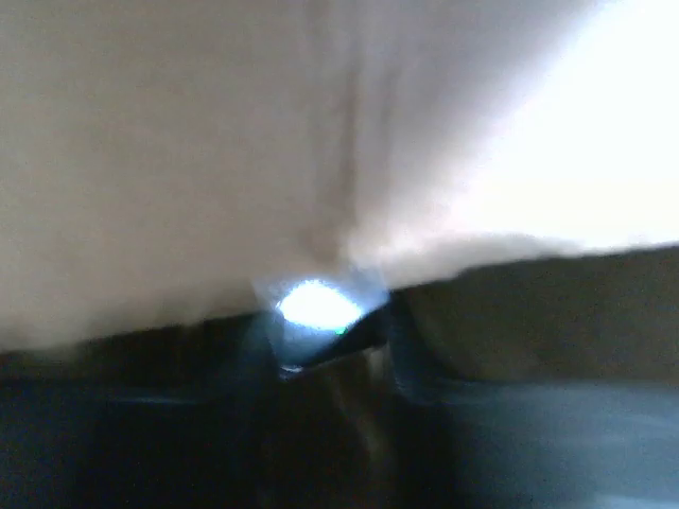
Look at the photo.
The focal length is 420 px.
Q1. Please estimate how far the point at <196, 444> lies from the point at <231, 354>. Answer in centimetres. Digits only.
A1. 3.3

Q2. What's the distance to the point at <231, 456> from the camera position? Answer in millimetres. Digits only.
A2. 74

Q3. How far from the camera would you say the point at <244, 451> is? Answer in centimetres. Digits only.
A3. 8.2

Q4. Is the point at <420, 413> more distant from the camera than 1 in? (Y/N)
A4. Y

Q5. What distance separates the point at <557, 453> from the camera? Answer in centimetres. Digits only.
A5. 3.0

